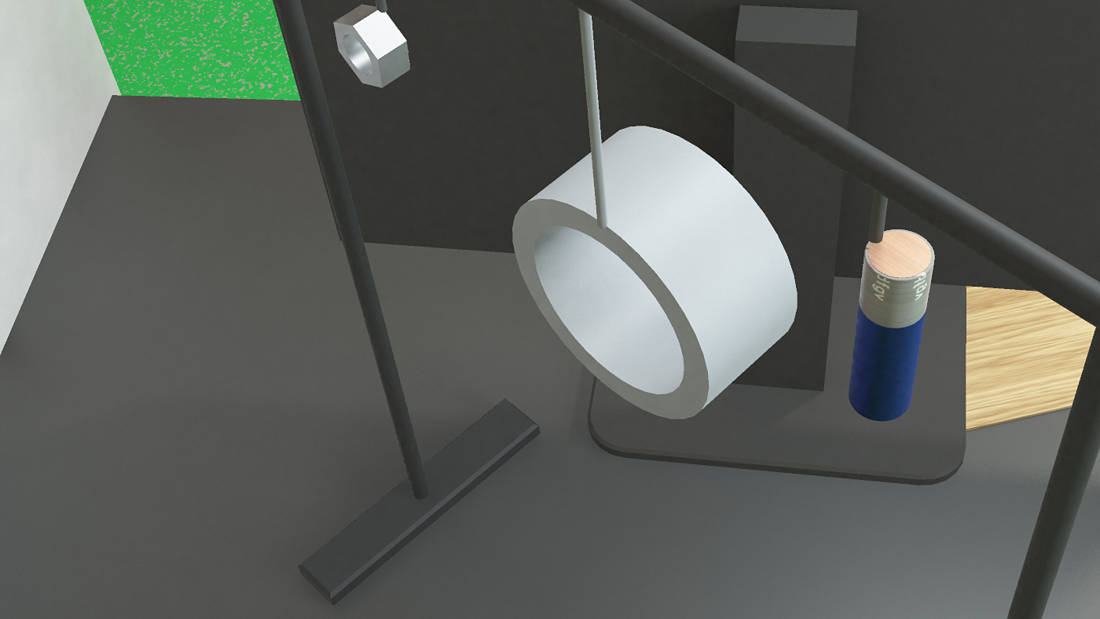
Can you tell how far the surface at (380, 394) is from the camera in metres?
0.966 m

What's the distance between the nut at (372, 45) and the monitor at (852, 63) in metres?
0.265 m

Distance of the battery at (889, 324) from the lens in metres?
0.424 m

Give me the depth of the monitor at (852, 63). Answer in metres.
0.725 m

Can you tell if the nut at (372, 45) is more than 0.3 m away from the camera?
Yes

